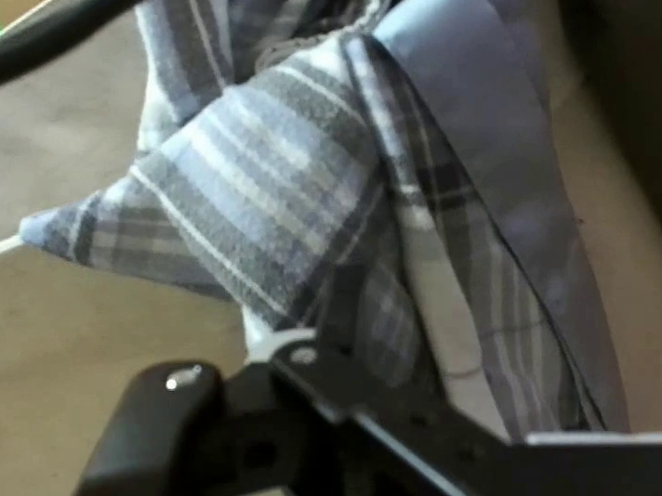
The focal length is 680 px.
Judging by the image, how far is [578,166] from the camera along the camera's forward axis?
241 mm

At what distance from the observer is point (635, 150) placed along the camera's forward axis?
0.255 meters

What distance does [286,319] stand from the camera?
179 mm

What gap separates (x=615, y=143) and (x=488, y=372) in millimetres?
112

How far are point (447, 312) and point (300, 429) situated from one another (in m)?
0.080

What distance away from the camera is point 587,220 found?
251 mm

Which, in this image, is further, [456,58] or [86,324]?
[86,324]

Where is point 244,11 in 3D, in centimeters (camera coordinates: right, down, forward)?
(-2.6, -7.2, 21.2)

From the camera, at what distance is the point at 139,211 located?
0.645 ft

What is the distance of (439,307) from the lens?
0.185 metres

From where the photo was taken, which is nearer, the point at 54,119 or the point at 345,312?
the point at 345,312

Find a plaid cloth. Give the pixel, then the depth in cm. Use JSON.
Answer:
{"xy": [263, 194], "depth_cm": 18.1}

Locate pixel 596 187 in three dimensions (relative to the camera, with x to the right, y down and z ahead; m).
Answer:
(0.102, -0.023, 0.251)

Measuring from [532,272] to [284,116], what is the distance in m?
0.097

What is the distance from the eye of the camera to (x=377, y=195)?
0.179m

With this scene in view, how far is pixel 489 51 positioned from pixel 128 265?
119mm

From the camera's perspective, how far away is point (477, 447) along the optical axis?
0.281ft
